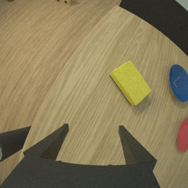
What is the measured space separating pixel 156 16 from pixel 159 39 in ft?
0.746

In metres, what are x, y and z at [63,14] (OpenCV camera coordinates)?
(-0.510, -1.289, 1.384)

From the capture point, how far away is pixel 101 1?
1.555 metres

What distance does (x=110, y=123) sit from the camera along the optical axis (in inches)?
11.39

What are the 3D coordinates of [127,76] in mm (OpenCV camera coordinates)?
(91, -47, 284)

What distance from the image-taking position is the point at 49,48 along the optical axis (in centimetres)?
125.4

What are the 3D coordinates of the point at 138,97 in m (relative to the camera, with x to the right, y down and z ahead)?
(0.121, 0.009, 0.278)

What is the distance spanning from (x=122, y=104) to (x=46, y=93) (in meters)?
1.063

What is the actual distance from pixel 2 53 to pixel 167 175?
212.4 cm

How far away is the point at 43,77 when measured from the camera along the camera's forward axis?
3.876 ft

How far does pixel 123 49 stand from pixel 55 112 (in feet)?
0.955

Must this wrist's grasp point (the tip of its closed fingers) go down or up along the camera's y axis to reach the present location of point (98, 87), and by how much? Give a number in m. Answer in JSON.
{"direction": "up", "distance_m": 0.069}

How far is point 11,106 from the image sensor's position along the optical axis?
1063mm

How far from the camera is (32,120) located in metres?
1.082

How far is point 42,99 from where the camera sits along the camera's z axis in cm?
114.0

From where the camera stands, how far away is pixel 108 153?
273 mm

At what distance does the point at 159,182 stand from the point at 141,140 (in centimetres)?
24.1

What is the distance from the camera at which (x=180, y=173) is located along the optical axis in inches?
11.25

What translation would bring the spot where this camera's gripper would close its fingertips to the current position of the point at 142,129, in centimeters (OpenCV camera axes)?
(15.2, 5.7, 14.4)

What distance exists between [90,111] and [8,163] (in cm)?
157.7
